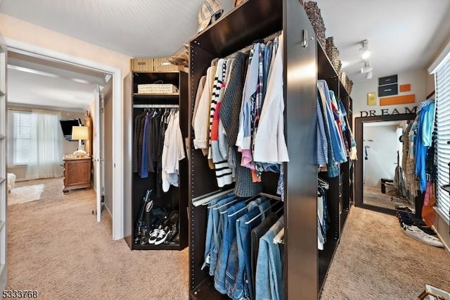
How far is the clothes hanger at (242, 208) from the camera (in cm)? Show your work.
Edges: (224, 216), (256, 197)
Real size across the view ≈ 25.5 cm
Size in pixels = √((256 - 224)² + (216 - 197)²) = 37 px
Focal length ≈ 180 px
Depth = focal length × real size / size in pixels = 180 × 25.5 / 37 = 124.1 cm
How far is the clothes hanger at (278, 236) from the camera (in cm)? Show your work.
Edges: (283, 227), (280, 243)
Real size across the view ≈ 8.2 cm
Size in pixels = √((283 - 280)² + (243 - 227)²) = 16 px
Depth = focal length × real size / size in pixels = 180 × 8.2 / 16 = 92.2 cm
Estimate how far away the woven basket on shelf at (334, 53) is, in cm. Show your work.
Edges: (326, 38), (341, 72)
Real size across the view ≈ 35.6 cm
Size in pixels = √((341 - 326)² + (72 - 38)²) = 37 px
Depth = focal length × real size / size in pixels = 180 × 35.6 / 37 = 173.2 cm
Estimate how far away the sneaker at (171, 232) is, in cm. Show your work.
Edges: (177, 222), (176, 243)
Real size across the view ≈ 24.7 cm
Size in pixels = √((177 - 176)² + (243 - 222)²) = 21 px
Depth = focal length × real size / size in pixels = 180 × 24.7 / 21 = 211.7 cm
